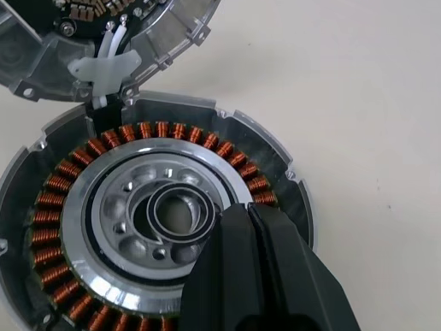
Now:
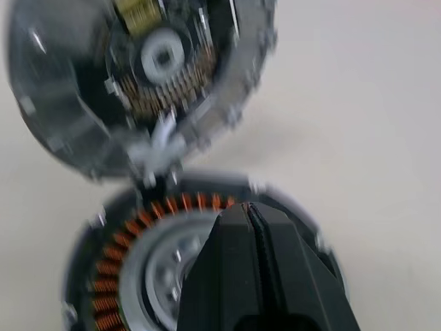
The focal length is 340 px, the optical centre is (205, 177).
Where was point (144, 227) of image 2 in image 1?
[95, 156]
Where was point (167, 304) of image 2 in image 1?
[115, 237]
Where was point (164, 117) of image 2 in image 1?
[114, 28]
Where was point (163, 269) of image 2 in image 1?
[113, 202]
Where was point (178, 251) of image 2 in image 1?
[130, 182]
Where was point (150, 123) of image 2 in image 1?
[96, 34]
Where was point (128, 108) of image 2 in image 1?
[63, 11]
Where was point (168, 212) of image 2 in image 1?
[124, 142]
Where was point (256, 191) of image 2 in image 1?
[222, 119]
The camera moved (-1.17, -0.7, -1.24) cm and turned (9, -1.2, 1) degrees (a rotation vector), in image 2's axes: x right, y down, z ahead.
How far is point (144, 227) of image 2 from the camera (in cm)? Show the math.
In image 1: (95, 156)
Lens distortion: small
With the camera's turn undone = (95, 156) rotated by (-9, 1.2, -1) degrees = (103, 211)
Parallax in x = 103 - 144 = -41 px
Pixels from centre = 103 - 205 = -102 px
Depth = (focal length × move right - pixels from centre × move ahead) / parallax = (340 × (-1.17) - (-102) × (-1.24)) / (-41) = (-397.8 - 126.48) / (-41) = -524.28 / (-41) = 12.8 cm
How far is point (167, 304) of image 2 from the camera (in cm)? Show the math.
In image 1: (115, 237)
Lens distortion: small
With the camera's turn undone = (115, 237) rotated by (-9, 1.2, -1) degrees = (121, 295)
Parallax in x = 121 - 167 = -46 px
Pixels from centre = 121 - 205 = -84 px
Depth = (focal length × move right - pixels from centre × move ahead) / parallax = (340 × (-1.17) - (-84) × (-1.24)) / (-46) = (-397.8 - 104.16) / (-46) = -501.96 / (-46) = 10.9 cm
